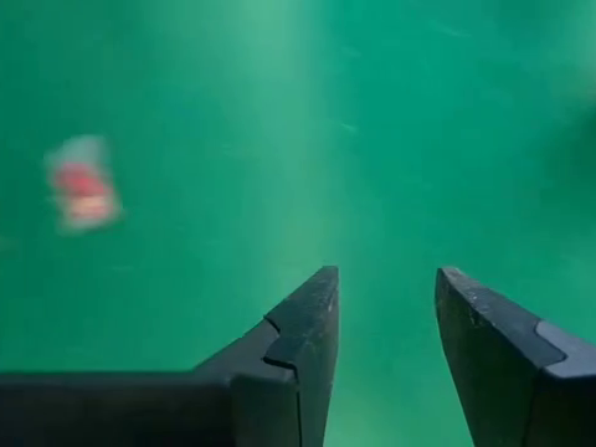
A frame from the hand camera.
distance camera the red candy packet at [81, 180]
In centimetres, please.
31.2cm.
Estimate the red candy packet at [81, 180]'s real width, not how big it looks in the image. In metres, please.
0.044m
